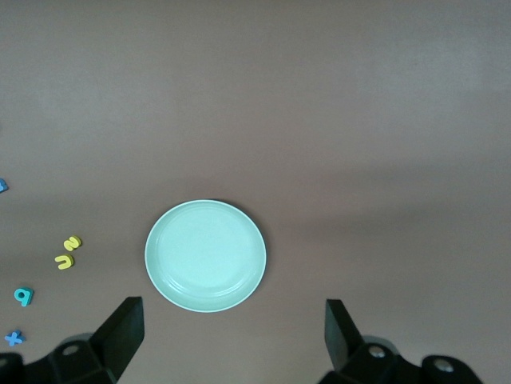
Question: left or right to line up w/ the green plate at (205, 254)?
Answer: left

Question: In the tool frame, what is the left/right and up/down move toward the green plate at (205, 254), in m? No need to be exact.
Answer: 0.07 to the left, 0.09 down

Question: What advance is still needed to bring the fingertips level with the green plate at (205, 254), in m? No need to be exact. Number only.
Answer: 0.36

